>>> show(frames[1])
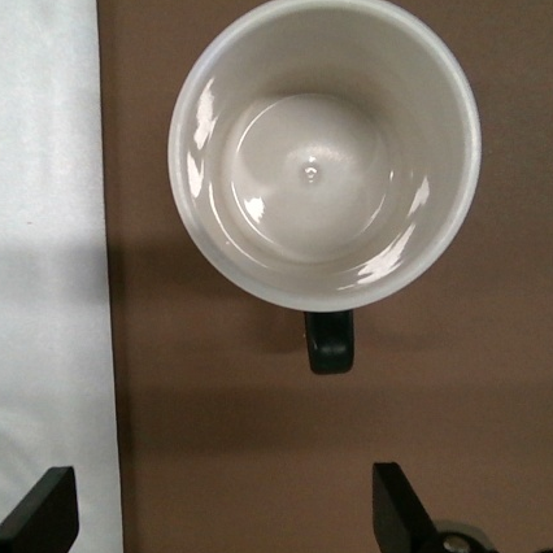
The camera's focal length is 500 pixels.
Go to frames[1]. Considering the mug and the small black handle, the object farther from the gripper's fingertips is the mug.
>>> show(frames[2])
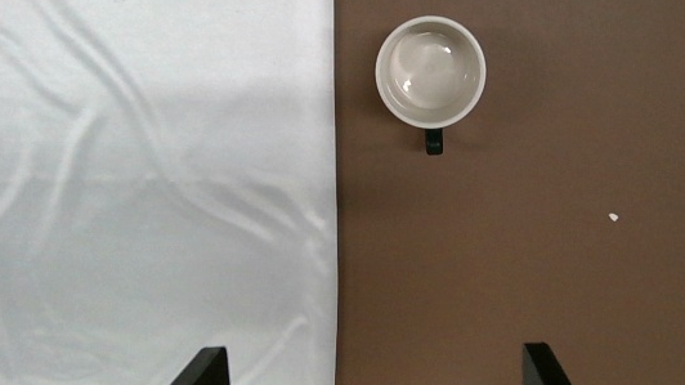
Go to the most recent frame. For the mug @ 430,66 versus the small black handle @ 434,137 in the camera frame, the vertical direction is up.
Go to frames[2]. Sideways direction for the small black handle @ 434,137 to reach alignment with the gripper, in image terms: left.
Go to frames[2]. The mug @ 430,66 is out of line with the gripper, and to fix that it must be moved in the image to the left.
